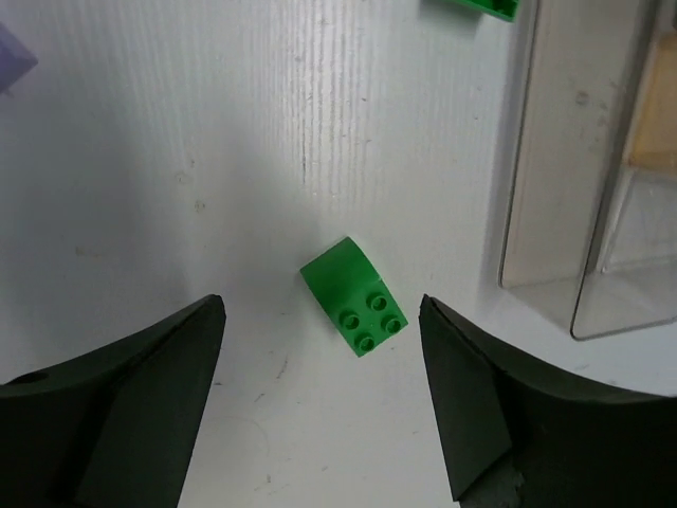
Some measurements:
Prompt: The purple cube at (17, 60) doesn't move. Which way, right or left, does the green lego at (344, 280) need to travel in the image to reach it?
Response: left

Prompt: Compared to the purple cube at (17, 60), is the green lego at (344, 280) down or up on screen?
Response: down

